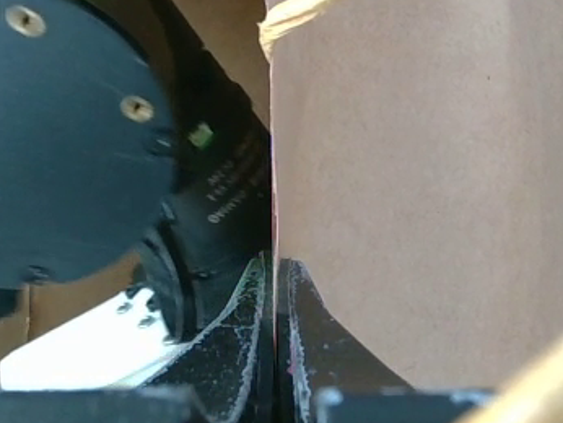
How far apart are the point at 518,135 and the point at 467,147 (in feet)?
0.112

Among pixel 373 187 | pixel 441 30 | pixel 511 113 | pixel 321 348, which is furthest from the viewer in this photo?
pixel 511 113

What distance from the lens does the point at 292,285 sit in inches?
4.95

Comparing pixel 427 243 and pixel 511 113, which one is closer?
pixel 427 243

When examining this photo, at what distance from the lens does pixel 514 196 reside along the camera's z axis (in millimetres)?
209

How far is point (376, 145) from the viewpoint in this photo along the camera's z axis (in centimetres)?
16.2

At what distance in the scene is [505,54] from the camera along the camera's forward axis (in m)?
0.208

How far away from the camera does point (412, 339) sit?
0.554ft

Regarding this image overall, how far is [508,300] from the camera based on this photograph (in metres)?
0.203

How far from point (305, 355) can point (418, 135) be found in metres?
0.098

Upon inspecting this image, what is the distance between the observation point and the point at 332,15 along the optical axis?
0.511ft

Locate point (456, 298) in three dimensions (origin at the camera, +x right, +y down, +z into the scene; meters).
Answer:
(0.050, 0.025, 0.182)

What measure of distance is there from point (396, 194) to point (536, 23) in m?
0.107

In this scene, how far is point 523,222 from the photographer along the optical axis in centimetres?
21.3

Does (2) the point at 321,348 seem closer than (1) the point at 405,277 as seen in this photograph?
Yes

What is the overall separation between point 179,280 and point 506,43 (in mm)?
131

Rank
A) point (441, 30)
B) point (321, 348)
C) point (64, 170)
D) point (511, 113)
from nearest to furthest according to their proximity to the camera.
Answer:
1. point (321, 348)
2. point (64, 170)
3. point (441, 30)
4. point (511, 113)

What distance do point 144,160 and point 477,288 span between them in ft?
0.380

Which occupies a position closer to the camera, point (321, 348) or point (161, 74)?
point (321, 348)

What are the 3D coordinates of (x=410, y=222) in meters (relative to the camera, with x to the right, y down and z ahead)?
(0.034, 0.003, 0.168)

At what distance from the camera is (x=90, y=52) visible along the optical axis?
4.21 inches

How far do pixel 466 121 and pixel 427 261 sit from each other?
0.046 m

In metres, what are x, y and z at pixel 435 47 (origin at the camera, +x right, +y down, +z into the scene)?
(0.044, -0.047, 0.181)
